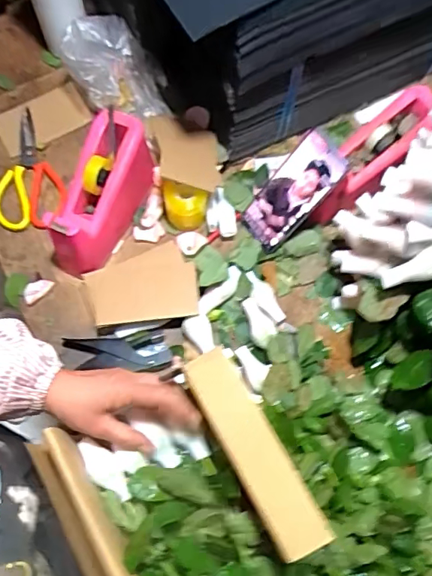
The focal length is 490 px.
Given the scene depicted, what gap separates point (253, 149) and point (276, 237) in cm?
14.9

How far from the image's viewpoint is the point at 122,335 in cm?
69.4

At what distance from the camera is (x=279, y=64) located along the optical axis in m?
0.654

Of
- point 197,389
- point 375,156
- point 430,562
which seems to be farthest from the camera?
point 375,156

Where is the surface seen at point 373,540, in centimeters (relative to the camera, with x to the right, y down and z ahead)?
(18.4, 29.4, 53.8)

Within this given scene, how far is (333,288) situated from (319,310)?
44 millimetres

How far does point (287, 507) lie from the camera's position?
1.416 feet

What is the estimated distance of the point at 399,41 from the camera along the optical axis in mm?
731

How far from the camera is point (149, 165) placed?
747 mm

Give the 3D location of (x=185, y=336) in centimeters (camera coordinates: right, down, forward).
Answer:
(-4.2, 7.0, 67.3)

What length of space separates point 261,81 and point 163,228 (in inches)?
9.00

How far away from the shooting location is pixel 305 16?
0.616 meters

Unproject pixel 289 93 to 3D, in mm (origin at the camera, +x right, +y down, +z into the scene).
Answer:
(98, -252, 715)

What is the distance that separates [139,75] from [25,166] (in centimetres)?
21.8

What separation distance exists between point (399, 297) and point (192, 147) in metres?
0.369

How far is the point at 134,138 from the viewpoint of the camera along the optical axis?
2.320 ft

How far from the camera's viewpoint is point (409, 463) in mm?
615

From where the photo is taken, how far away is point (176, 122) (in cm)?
78.1

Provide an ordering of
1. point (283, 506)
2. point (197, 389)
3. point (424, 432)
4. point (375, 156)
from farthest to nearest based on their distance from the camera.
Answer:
point (375, 156) > point (424, 432) > point (197, 389) > point (283, 506)

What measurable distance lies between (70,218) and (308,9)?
371 millimetres

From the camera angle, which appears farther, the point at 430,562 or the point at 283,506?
the point at 430,562

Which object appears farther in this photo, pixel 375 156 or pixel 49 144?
pixel 49 144
